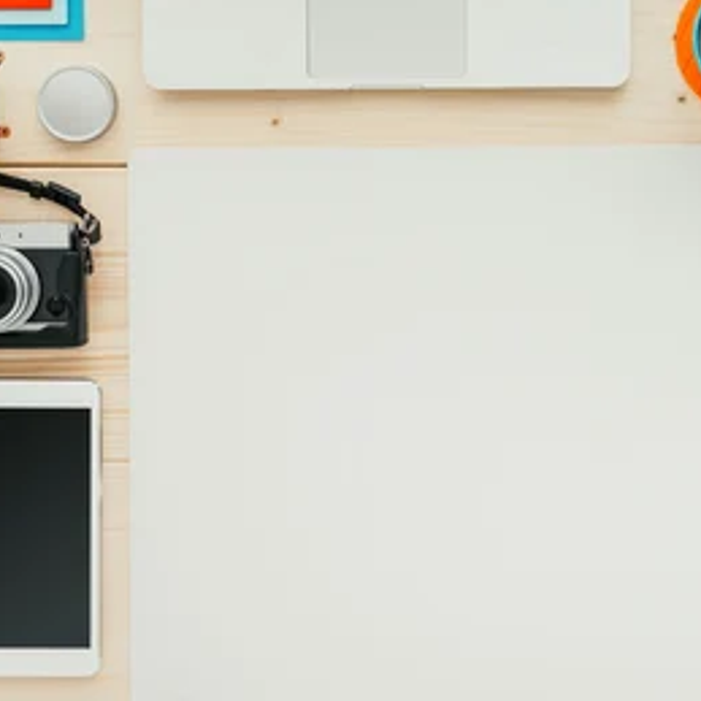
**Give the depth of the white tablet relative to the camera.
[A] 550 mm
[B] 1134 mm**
[B] 1134 mm

